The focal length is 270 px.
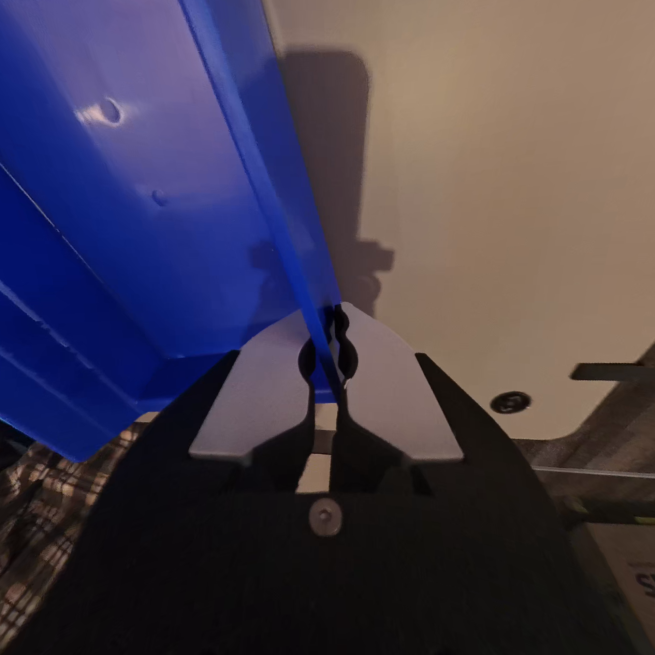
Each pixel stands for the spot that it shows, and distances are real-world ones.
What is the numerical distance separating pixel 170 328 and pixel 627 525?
8.931ft

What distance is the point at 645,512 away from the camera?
1.822 metres

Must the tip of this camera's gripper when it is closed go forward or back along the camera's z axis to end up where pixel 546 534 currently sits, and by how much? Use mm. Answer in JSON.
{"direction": "back", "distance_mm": 93}

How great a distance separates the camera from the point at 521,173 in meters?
0.149

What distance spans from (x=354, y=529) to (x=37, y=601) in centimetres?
56.5

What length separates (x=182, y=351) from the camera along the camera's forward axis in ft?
0.819

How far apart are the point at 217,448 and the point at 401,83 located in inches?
6.76

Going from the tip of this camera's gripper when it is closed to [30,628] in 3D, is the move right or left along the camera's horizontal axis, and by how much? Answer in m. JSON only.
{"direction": "left", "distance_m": 0.043}

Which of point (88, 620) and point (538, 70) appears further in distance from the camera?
point (538, 70)

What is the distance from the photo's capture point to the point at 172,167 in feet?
0.510

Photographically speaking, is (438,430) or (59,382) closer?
(438,430)

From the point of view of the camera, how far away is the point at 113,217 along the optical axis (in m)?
0.178

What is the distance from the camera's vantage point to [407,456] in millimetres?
63

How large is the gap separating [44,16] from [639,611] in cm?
264.8

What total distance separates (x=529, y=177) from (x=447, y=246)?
0.171ft

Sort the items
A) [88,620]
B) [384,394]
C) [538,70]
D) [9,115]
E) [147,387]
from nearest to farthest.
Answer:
[88,620], [384,394], [538,70], [9,115], [147,387]

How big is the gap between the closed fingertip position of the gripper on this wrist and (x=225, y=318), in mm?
112

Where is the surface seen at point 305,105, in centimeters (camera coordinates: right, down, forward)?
(-1.1, -11.4, 14.1)

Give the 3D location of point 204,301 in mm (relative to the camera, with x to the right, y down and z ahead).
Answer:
(-95, -20, 212)

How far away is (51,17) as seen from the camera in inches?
4.76

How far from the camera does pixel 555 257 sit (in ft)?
0.578

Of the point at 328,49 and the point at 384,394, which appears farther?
the point at 328,49

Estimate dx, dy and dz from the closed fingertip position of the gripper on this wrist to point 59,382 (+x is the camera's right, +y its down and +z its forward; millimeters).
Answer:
(-178, 46, 39)

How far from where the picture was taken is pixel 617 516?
1805 millimetres

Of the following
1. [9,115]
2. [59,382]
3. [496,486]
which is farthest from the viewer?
[59,382]

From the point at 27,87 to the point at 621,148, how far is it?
0.984 ft

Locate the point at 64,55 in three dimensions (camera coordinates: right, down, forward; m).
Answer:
(-0.123, -0.127, 0.128)
